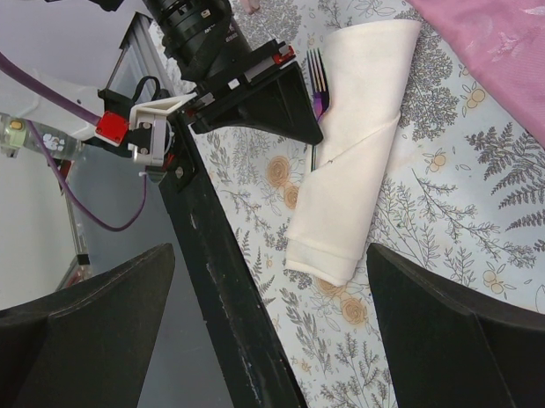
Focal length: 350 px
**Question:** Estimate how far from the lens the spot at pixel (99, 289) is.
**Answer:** 9.1cm

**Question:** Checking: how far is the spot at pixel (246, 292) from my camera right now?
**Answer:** 46.6cm

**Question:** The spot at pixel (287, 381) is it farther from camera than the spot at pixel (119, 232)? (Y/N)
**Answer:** N

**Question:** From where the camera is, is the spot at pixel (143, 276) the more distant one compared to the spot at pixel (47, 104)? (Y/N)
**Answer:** N

